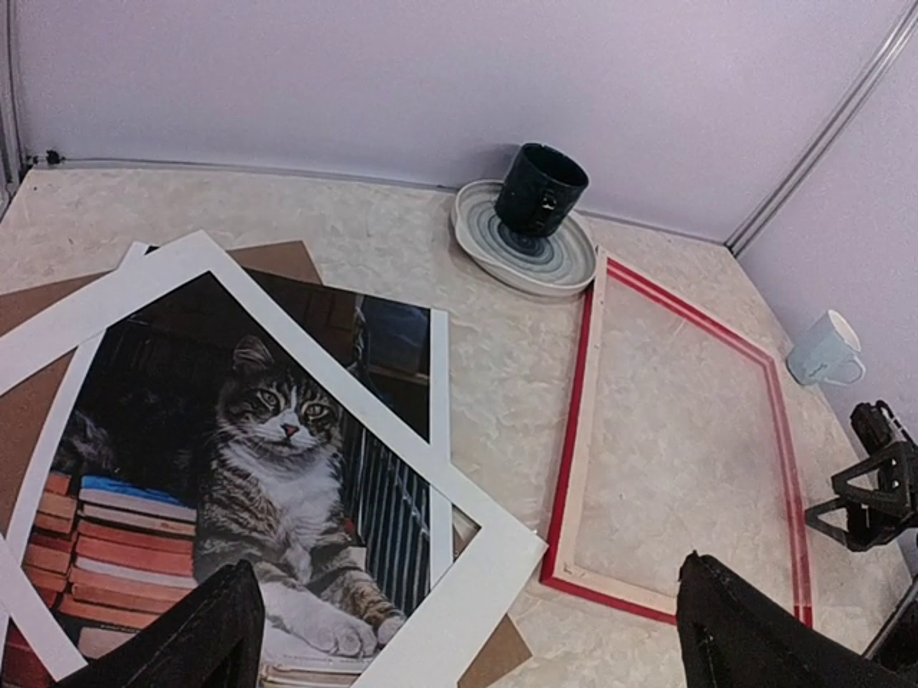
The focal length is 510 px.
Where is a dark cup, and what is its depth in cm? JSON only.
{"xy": [542, 185], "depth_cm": 53.3}
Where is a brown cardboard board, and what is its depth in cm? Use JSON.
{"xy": [23, 407], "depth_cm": 26.1}
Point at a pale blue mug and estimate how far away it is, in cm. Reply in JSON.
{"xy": [826, 350], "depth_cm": 62.0}
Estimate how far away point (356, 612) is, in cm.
28.0
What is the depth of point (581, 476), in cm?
39.4
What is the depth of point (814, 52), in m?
0.573
